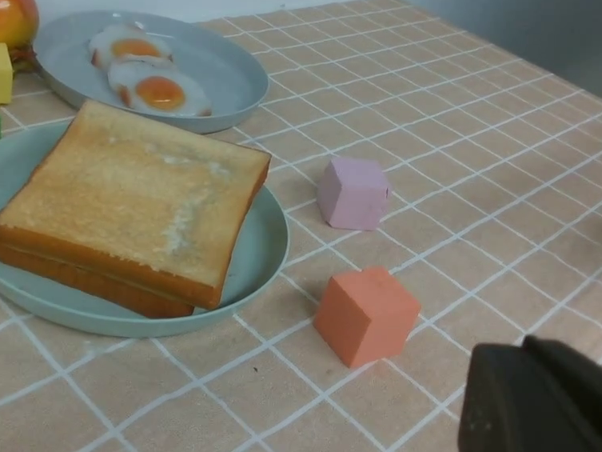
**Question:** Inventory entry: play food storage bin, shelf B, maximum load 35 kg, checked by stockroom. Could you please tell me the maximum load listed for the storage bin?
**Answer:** The listed maximum load is 35 kg.

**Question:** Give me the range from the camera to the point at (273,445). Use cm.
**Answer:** Its depth is about 31.4 cm.

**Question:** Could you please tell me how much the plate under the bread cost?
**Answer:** Sorry, the photo can't show its price.

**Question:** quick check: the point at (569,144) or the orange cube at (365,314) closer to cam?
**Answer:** The orange cube at (365,314), I think.

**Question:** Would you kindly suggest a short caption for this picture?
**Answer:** Toast, eggs and two colourful cubes

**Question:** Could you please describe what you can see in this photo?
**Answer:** A table with a pale grid pattern holds a plate with what looks like sliced bread or a sandwich, and behind it a grey pan-like dish with two fried eggs. Two small cubes, one pinkish-purple and one orange-red, sit to the right of the plate. Part of a dark gripper shows at the lower right.

